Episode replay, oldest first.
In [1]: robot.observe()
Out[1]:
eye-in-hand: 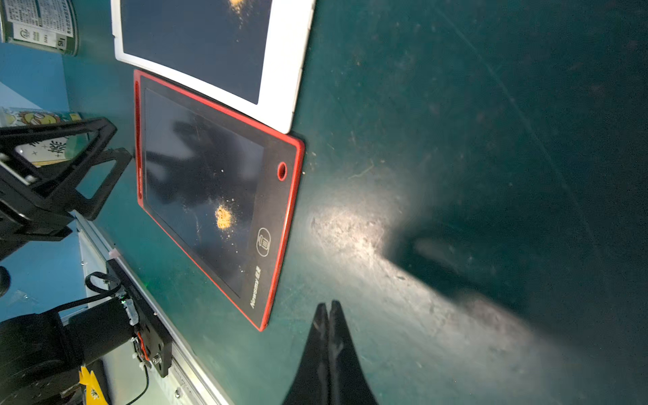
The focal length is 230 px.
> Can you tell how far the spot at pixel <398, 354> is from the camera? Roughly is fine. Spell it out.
Twelve centimetres.
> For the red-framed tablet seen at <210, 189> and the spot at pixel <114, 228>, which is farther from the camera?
The spot at pixel <114, 228>.
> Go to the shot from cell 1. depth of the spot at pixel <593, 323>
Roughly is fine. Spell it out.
Eight centimetres.
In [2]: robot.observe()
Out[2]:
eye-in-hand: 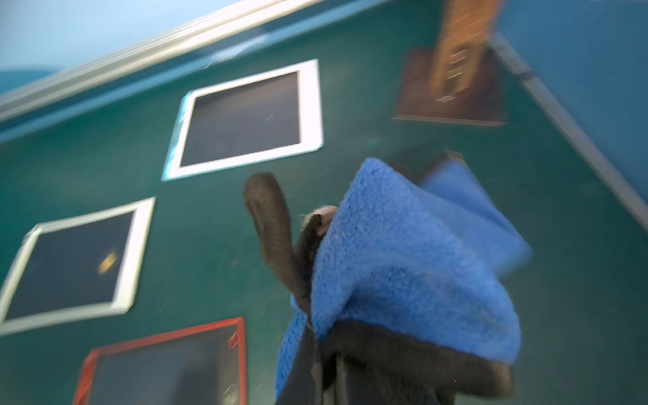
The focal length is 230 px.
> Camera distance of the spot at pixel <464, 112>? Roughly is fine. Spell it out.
Thirty-three centimetres.
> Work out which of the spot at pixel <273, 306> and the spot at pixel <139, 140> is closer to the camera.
The spot at pixel <273, 306>.
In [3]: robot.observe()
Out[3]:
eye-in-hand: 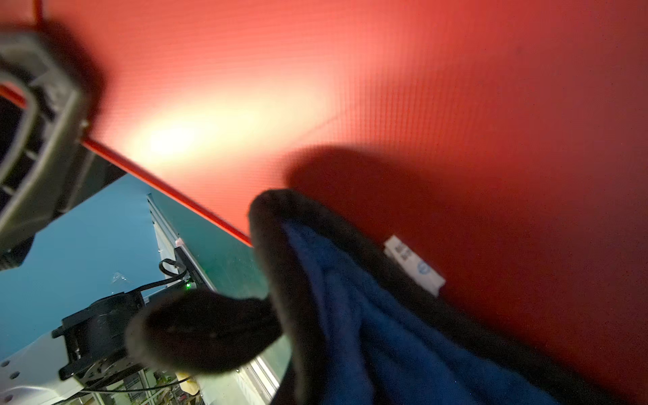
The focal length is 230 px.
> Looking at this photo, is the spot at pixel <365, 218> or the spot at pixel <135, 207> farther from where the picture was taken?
The spot at pixel <135, 207>.
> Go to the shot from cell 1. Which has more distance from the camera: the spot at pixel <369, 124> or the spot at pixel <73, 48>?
The spot at pixel <73, 48>.
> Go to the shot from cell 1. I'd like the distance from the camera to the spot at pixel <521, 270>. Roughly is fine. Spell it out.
Nine centimetres.
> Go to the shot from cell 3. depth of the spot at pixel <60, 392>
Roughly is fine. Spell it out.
Twenty-five centimetres.
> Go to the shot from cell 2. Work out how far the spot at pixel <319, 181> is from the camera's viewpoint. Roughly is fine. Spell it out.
Thirty-four centimetres.
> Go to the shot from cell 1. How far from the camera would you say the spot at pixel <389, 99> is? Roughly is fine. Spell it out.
Eleven centimetres.
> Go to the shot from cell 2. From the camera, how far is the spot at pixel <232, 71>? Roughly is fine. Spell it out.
Forty-nine centimetres.
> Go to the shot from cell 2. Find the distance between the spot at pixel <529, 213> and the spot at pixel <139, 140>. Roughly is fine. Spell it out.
Sixty-six centimetres.
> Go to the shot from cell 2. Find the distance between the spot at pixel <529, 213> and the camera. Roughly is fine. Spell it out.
Twenty-six centimetres.
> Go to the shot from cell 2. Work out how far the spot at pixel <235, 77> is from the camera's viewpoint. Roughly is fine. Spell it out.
Forty-eight centimetres.
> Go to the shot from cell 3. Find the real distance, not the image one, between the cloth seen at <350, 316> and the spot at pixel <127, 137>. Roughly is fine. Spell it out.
Nine centimetres.
